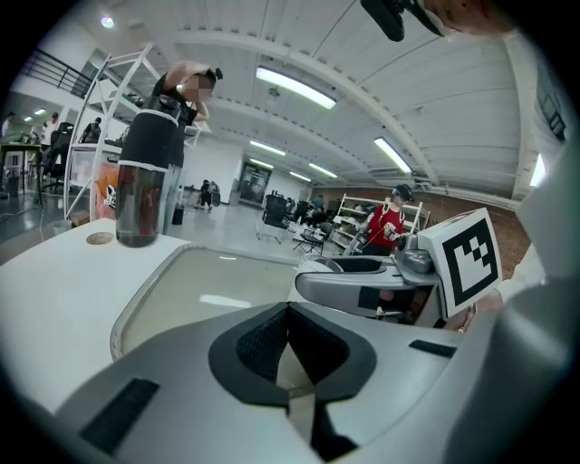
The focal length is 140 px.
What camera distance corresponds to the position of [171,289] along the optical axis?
131 mm

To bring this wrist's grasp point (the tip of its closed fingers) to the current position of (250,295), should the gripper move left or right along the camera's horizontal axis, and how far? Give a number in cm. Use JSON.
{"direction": "left", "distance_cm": 6.4}

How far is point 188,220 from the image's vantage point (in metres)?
2.521

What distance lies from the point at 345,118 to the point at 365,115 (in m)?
0.552

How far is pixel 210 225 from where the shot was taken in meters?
2.747

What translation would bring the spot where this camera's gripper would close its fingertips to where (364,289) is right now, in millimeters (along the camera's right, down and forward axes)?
(55, -6, -8)

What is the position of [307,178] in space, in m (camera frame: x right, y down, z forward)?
(0.687, -2.098, 4.999)

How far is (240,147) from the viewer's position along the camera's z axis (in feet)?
15.188

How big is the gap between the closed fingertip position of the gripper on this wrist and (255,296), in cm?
10.3

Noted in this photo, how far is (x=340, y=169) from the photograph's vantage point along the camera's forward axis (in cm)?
474.9

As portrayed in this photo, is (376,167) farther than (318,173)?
No

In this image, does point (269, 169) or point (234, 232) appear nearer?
point (234, 232)

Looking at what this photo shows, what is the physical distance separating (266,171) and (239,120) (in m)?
2.009

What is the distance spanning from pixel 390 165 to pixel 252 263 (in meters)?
4.596

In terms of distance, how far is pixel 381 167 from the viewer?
11.561 feet

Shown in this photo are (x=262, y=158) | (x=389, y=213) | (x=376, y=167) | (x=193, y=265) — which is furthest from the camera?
(x=262, y=158)

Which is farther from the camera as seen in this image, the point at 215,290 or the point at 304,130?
the point at 304,130

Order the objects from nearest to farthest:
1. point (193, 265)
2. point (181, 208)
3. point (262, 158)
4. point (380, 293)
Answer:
point (380, 293) → point (193, 265) → point (181, 208) → point (262, 158)

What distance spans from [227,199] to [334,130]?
14.408 feet

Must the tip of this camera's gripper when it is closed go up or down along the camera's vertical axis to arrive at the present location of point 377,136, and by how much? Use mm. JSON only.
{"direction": "up", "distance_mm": 2137}

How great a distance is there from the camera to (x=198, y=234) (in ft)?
6.928

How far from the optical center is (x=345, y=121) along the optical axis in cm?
228.6

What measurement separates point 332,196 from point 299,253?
11.288 feet

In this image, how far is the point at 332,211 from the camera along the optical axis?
489.7cm

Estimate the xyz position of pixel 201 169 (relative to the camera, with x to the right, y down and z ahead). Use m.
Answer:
(-3.527, -2.569, 4.660)

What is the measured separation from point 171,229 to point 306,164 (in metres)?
4.713

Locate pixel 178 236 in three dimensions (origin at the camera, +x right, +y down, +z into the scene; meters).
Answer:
(-1.700, 0.049, 1.775)
